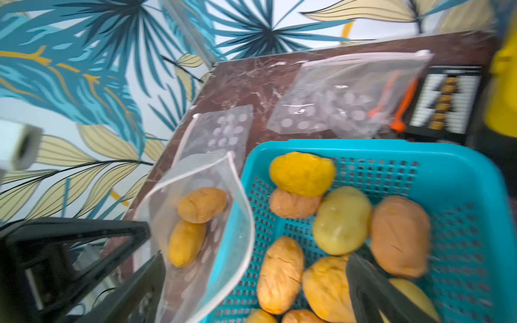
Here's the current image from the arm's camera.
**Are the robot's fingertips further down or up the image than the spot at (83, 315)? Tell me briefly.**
The robot's fingertips are further up in the image.

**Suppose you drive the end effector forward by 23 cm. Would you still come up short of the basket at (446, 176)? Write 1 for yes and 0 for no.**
0

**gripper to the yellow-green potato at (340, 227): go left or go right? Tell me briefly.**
Right.

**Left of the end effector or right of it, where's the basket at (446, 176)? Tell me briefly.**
Right for the basket at (446, 176).

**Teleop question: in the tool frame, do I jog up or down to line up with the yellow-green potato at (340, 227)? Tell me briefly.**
It's down in the gripper's frame.

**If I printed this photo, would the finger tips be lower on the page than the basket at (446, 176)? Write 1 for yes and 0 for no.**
1.

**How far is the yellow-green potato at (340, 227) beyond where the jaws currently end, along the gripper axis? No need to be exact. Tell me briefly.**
Looks like 11 cm.

